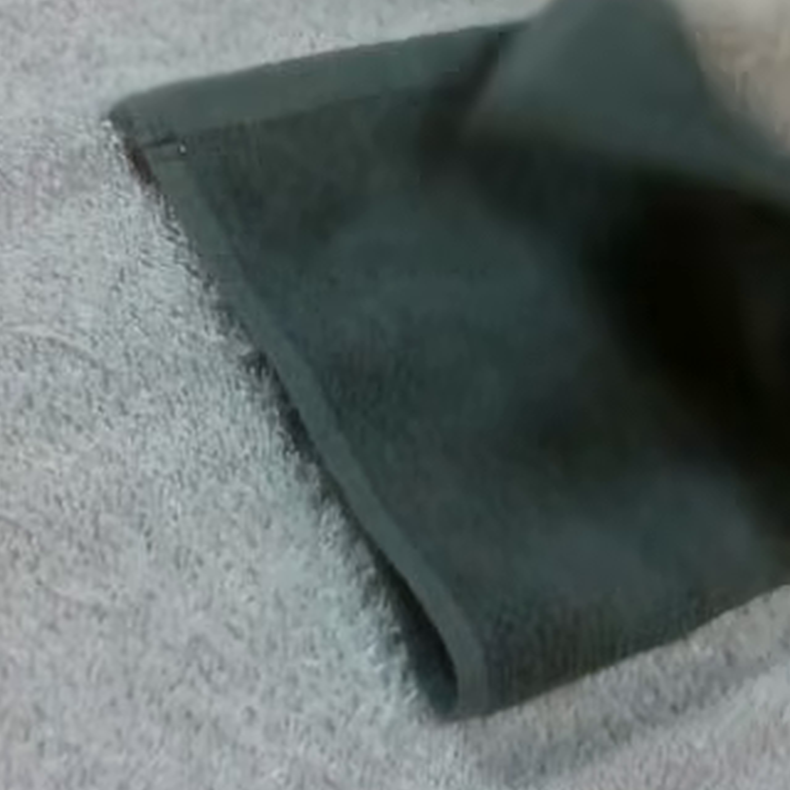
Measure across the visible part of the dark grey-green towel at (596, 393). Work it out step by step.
Actual size ~ 16.8 cm
Opposite edges: (420, 40), (709, 618)
Size in pixels = sqrt((709 - 420)**2 + (618 - 40)**2) = 646 px
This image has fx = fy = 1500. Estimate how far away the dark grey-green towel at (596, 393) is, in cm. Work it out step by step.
Distance = focal length * actual size / size in pixels = 1500 * 16.8 / 646 = 39.0 cm
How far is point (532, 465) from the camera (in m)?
0.372
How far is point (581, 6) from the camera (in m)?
0.424
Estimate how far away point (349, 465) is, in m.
0.344
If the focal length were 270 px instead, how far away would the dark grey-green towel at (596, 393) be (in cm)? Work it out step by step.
Distance = focal length * actual size / size in pixels = 270 * 16.8 / 646 = 7.0 cm
